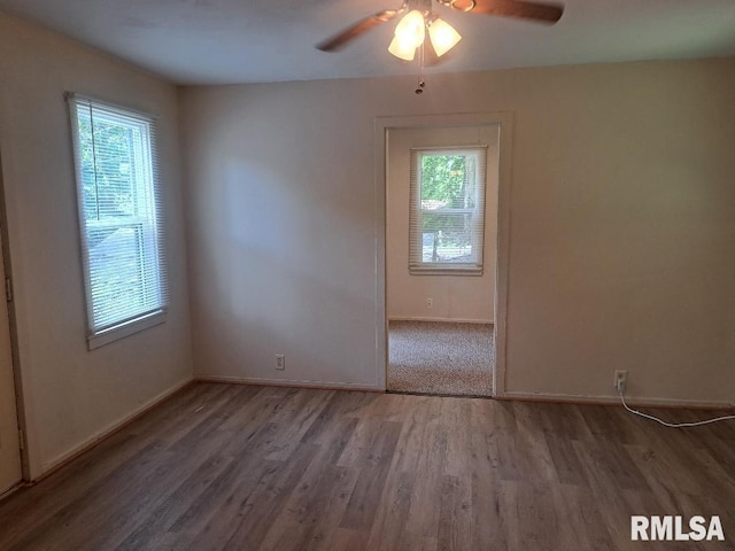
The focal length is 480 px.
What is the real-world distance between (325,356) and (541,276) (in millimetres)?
1782

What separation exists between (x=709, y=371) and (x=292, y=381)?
3.10m

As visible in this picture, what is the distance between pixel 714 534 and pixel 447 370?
7.66ft

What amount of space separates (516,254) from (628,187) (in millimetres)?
872

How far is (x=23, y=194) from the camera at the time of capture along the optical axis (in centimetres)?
247

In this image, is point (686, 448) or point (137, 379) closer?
point (686, 448)

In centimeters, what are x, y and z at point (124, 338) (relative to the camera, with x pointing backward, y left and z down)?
(-323, 164, 42)

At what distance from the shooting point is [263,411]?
3465mm

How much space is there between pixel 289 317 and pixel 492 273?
2.93 meters

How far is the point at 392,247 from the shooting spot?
605 cm

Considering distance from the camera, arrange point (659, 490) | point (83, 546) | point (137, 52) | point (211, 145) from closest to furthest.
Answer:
1. point (83, 546)
2. point (659, 490)
3. point (137, 52)
4. point (211, 145)

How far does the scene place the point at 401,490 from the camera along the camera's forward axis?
2.48m

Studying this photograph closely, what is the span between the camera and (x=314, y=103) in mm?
3609

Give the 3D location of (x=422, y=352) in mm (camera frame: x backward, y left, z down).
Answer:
(-4781, -547, 778)

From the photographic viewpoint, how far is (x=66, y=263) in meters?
2.73

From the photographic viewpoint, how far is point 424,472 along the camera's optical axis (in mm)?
2652

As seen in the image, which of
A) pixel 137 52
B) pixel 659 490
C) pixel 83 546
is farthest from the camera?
pixel 137 52

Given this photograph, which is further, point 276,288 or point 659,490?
point 276,288

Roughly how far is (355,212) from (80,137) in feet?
6.04

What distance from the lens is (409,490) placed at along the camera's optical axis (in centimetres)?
248

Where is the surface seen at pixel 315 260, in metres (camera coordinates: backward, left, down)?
(-3.77, 0.41, -0.12)

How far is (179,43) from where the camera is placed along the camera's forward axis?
274 centimetres

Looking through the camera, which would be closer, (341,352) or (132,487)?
(132,487)
